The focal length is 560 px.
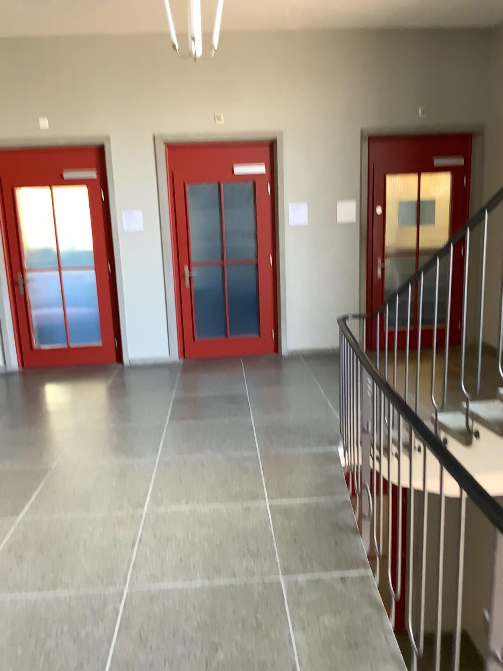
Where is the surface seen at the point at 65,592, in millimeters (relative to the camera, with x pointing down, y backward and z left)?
(1153, -2436, 808)

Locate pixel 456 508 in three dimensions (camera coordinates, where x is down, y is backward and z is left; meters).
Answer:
(0.50, -1.54, -0.57)

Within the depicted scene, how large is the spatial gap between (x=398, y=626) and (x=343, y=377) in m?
1.74

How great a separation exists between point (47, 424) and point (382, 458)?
10.1 feet

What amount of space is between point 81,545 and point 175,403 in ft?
7.21

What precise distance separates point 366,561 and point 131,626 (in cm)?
105

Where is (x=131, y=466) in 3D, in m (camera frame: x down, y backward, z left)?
(0.91, -3.67, 0.78)

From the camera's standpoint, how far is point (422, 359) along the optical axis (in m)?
3.16

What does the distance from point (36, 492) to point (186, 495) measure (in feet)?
2.97

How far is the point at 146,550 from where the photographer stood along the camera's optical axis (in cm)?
273

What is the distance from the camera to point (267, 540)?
9.16 feet

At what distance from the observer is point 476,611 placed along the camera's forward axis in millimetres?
1435

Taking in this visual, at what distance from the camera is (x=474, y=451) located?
2.77m

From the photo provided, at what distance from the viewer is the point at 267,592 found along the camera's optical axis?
7.86 feet

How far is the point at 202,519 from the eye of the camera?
3004 millimetres

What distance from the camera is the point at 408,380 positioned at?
330 cm

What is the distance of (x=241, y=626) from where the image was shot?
220cm

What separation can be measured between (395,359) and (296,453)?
961 mm
